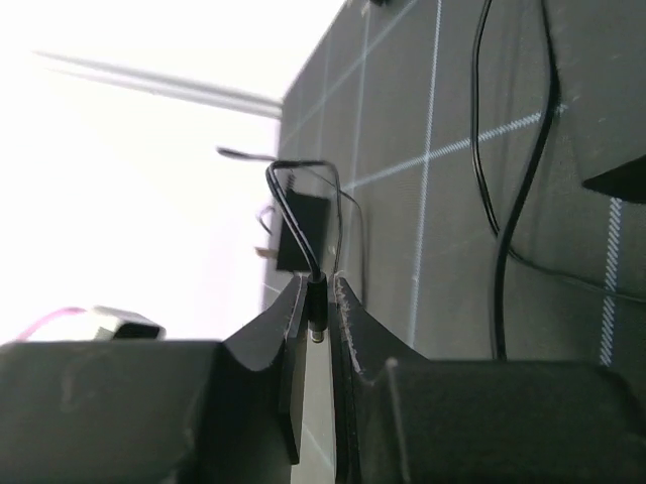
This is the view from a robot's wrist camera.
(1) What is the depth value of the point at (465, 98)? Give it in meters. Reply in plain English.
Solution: Relative to the camera, the point at (465, 98) sits at a depth of 0.184 m.
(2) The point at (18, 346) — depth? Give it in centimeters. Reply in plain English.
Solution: In camera coordinates, the point at (18, 346) has a depth of 3.5 cm.
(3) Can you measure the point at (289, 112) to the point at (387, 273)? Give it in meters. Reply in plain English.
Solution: The distance of the point at (289, 112) from the point at (387, 273) is about 0.364 m.
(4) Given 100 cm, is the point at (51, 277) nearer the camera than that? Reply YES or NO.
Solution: YES
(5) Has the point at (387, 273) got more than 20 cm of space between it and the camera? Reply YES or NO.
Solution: YES
